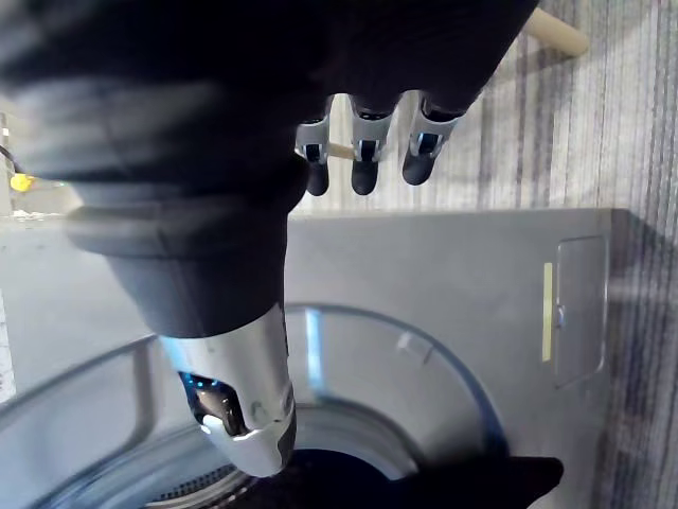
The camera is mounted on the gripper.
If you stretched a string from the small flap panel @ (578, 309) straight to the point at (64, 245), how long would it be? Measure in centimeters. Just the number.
41.2
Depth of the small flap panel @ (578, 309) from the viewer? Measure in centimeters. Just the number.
32.1
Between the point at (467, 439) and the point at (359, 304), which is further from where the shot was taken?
point at (467, 439)
